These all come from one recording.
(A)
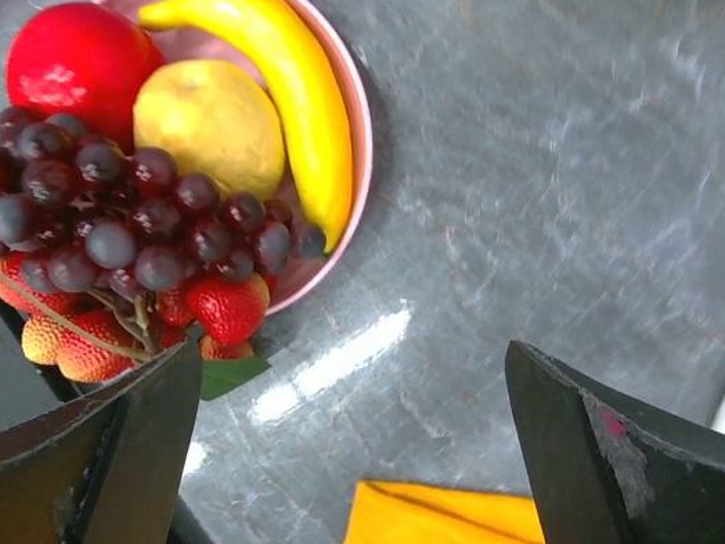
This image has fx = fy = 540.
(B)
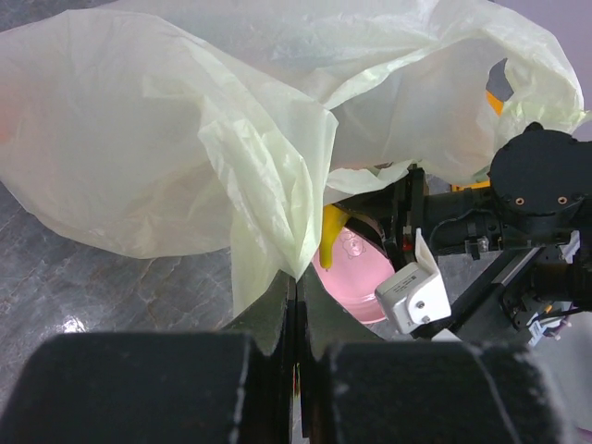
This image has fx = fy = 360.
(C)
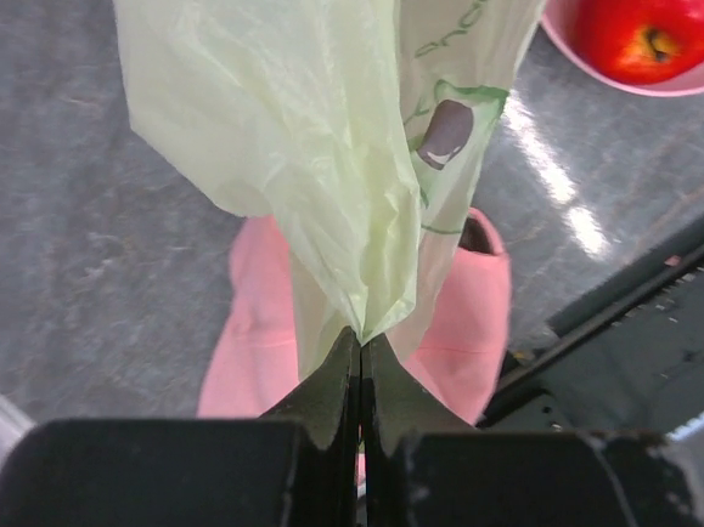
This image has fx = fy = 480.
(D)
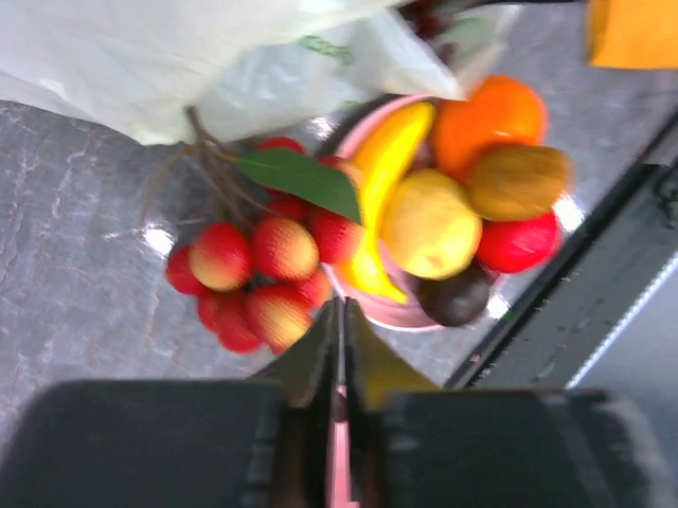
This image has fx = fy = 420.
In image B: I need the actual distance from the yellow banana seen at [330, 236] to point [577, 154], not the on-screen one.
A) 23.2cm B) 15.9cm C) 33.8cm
A) 23.2cm
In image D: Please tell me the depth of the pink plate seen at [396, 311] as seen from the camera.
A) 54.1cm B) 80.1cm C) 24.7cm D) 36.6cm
D) 36.6cm
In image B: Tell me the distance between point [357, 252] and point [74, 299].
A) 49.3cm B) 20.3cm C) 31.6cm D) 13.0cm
C) 31.6cm
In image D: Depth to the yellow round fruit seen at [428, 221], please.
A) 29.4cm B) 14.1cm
A) 29.4cm
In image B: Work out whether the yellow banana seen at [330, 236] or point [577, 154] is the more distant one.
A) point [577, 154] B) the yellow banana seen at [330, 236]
B) the yellow banana seen at [330, 236]
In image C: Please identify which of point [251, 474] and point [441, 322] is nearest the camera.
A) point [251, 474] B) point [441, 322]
A) point [251, 474]
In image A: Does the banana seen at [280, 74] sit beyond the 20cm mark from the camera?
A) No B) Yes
B) Yes
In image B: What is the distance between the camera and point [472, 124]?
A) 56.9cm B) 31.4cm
B) 31.4cm
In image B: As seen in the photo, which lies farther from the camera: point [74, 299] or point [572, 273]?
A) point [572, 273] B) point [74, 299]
A) point [572, 273]
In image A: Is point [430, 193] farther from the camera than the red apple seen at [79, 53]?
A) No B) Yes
B) Yes
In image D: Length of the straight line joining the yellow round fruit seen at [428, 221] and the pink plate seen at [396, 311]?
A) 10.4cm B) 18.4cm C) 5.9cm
A) 10.4cm
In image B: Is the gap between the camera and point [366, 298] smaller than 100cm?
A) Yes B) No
A) Yes
